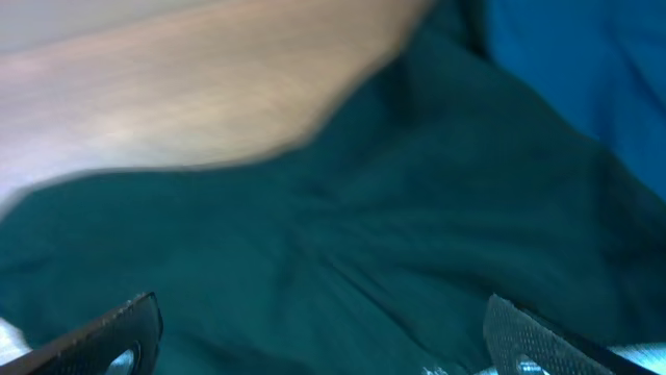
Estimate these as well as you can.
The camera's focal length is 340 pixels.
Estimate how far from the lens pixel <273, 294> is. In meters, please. 0.317 m
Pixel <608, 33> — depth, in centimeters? 34.8 cm
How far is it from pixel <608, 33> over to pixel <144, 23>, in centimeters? 55.0 cm
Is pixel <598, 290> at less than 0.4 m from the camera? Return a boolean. True
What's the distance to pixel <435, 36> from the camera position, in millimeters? 402 mm
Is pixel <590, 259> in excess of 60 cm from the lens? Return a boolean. False
